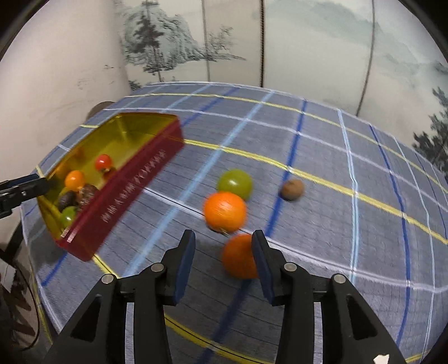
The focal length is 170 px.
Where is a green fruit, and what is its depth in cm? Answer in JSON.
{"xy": [235, 181], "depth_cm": 16.6}
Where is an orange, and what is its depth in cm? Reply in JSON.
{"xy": [224, 209], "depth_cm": 14.2}
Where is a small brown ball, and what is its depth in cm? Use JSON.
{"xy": [293, 188], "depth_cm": 17.3}
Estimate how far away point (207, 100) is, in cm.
39.9
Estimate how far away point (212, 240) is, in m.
0.162
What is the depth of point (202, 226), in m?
0.173
